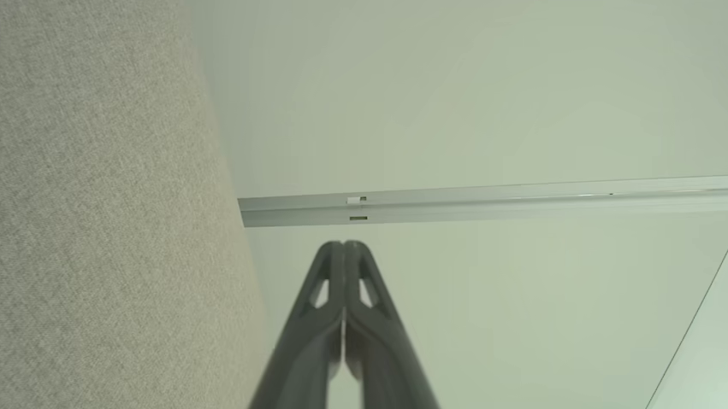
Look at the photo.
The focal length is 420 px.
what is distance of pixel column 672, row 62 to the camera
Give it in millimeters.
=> About 695 millimeters
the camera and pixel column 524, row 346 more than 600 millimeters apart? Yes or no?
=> Yes
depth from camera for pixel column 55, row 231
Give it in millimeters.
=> About 179 millimeters
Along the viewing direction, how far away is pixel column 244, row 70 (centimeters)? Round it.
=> About 67 centimeters
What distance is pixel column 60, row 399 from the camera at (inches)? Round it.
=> About 7 inches
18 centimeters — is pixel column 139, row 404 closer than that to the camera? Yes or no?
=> No
